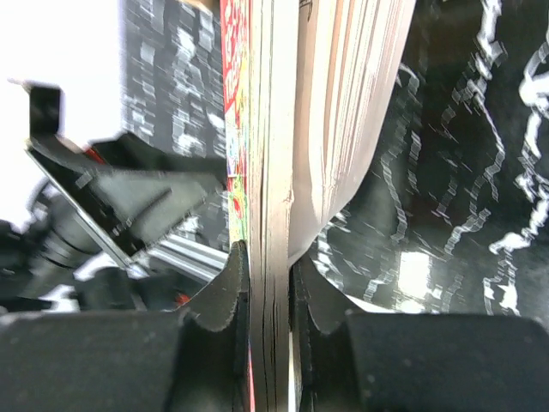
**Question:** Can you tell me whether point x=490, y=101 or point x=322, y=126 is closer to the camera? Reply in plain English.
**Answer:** Measured from the camera, the closer of point x=490, y=101 and point x=322, y=126 is point x=322, y=126.

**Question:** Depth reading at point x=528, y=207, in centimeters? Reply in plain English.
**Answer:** The depth of point x=528, y=207 is 22.1 cm.

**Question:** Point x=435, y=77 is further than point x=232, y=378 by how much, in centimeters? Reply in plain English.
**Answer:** Point x=435, y=77 sits deeper in the scene than point x=232, y=378, by 19.6 cm.

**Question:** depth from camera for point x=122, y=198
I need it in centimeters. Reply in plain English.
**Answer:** The distance from the camera to point x=122, y=198 is 22.9 cm.

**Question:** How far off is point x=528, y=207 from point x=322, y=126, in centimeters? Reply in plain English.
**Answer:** Straight-line distance, point x=322, y=126 to point x=528, y=207: 19.6 cm.

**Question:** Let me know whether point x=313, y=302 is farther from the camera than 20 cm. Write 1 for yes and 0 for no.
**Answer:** 0

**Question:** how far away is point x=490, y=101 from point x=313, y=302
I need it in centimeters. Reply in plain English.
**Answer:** Between point x=313, y=302 and point x=490, y=101, the distance is 22.6 cm.

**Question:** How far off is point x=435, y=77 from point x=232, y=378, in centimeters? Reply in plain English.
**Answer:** Measured point to point, point x=232, y=378 and point x=435, y=77 are 27.0 cm apart.

